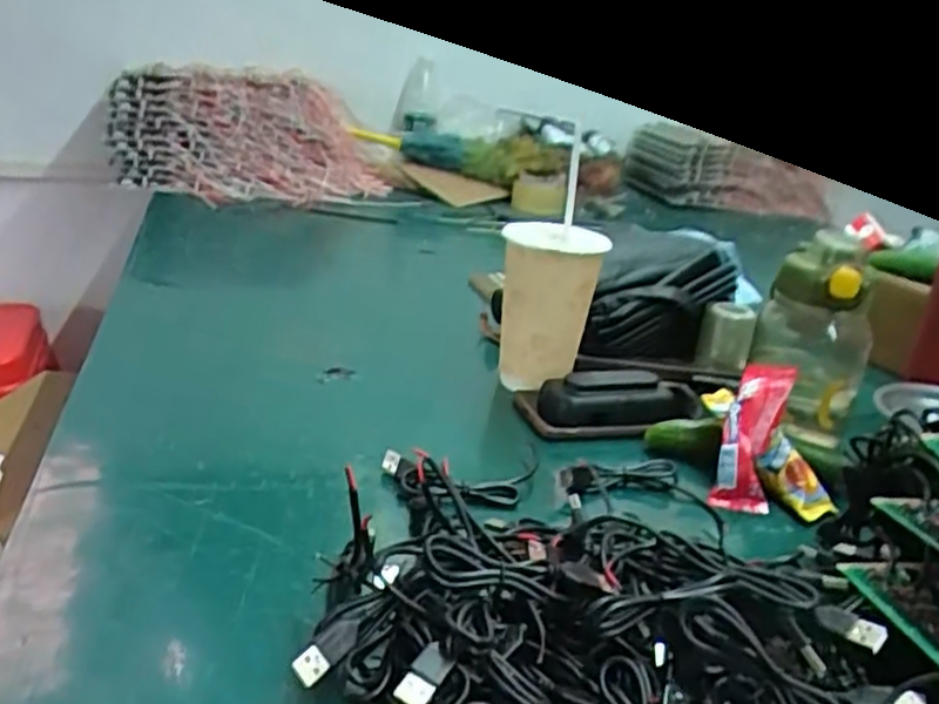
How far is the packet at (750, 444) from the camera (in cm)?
58.8
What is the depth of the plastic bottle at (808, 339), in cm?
64.3
